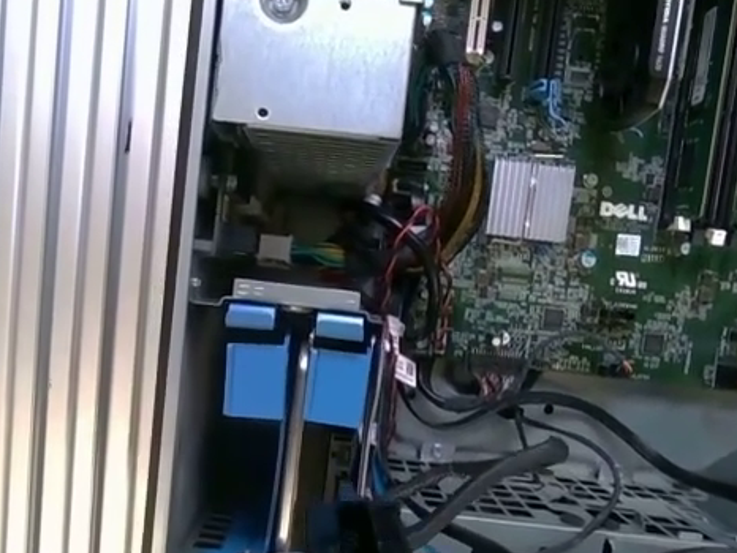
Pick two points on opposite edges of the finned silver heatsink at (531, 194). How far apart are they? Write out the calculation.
Actual size ≈ 4.3 cm
Edges: (526, 239), (535, 159)
Size in the image = √((535 - 526)² + (239 - 159)²) = 81 px
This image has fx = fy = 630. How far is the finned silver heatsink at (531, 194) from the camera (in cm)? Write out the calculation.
Depth = focal length · actual size / size in the image = 630 · 4.3 / 81 = 33.4 cm
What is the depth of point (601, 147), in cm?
34.3
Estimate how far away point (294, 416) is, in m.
0.226
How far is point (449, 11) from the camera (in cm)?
33.3
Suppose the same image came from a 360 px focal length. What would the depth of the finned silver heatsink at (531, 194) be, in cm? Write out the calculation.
Depth = focal length · actual size / size in the image = 360 · 4.3 / 81 = 19.1 cm
